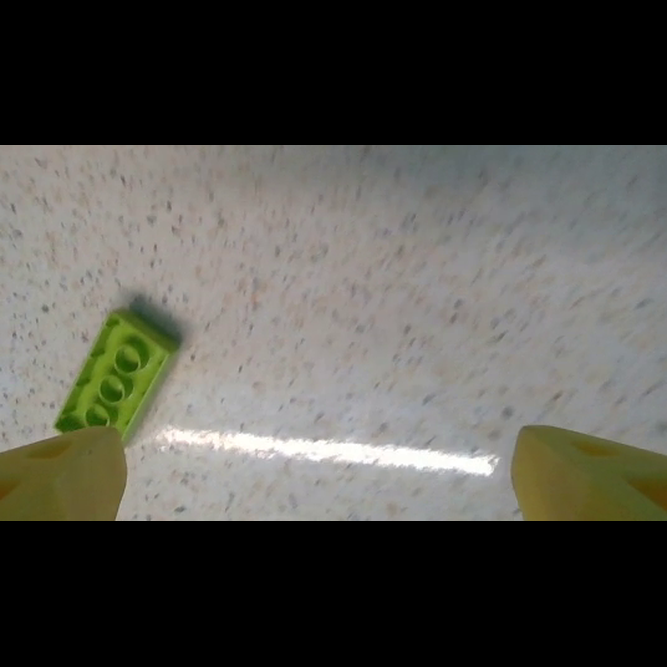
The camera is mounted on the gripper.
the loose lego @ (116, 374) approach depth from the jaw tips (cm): 9.7
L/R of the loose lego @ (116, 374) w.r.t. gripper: left
